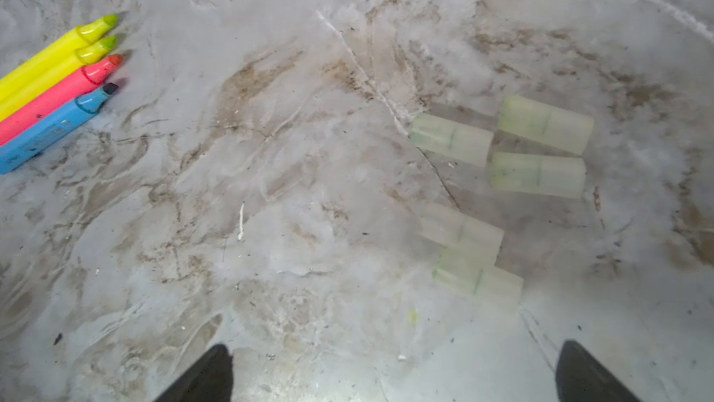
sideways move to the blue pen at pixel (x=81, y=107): Left: 20.1cm.
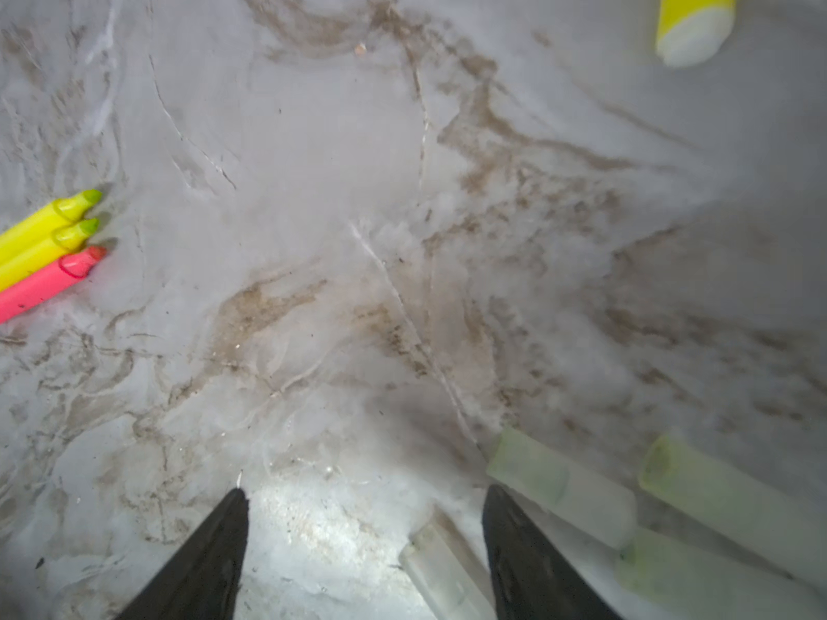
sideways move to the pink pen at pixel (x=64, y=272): Left: 15.9cm.
